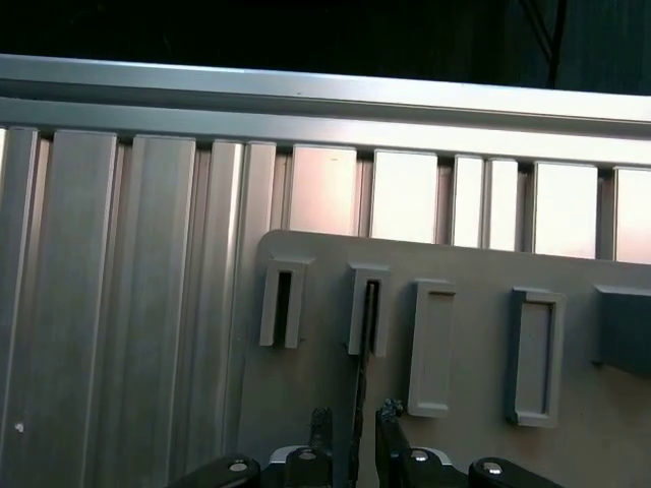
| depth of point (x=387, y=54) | 104.5 centimeters |
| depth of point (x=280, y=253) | 18.9 centimeters |
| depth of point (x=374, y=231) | 19.4 centimeters |
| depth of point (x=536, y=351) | 17.7 centimeters |
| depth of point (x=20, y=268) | 19.3 centimeters |
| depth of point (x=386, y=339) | 17.5 centimeters |
